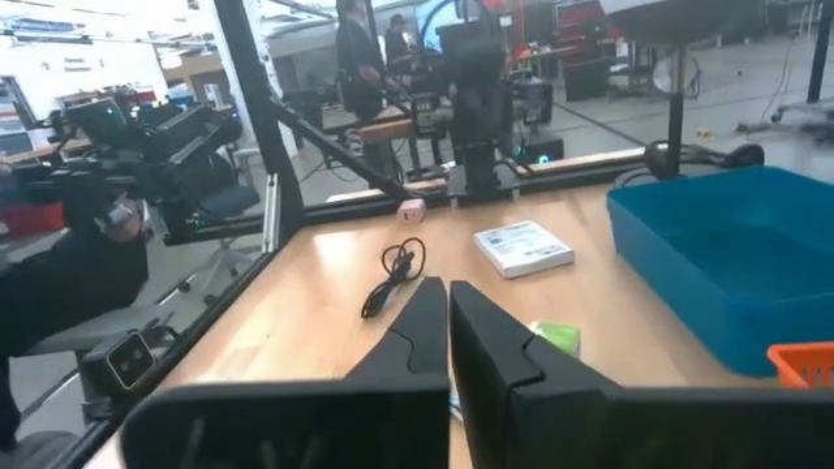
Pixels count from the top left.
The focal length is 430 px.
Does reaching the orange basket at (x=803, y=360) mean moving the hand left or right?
Right.
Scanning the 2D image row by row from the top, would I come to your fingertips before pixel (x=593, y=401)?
Yes.
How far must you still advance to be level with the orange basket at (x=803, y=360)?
That'd be 10.1 cm.
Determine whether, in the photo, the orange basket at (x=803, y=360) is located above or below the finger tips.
The orange basket at (x=803, y=360) appears below the finger tips in the photo.
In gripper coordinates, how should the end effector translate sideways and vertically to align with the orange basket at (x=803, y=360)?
It's 20.7 cm right and 9.6 cm down.
